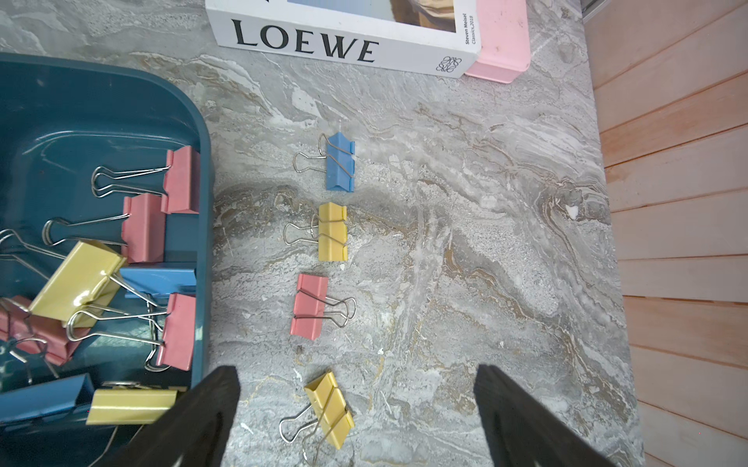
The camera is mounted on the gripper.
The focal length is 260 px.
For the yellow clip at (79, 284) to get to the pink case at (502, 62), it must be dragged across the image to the right.
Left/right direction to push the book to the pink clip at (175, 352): left.
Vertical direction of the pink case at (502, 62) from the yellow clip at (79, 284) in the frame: up
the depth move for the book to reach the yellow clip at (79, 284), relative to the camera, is closer
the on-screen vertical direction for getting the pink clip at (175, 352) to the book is up
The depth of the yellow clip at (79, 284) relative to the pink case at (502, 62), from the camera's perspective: closer.
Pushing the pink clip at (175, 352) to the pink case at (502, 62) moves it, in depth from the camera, farther
